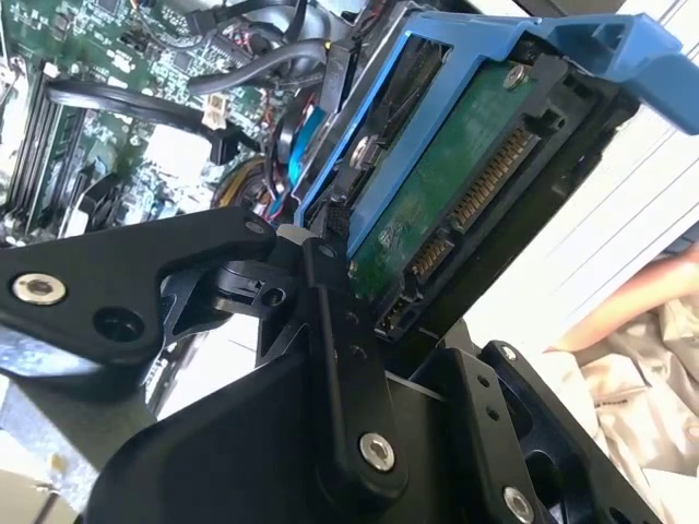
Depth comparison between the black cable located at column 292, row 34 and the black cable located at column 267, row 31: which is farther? The black cable located at column 267, row 31
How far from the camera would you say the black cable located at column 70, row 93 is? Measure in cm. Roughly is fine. 20 centimeters
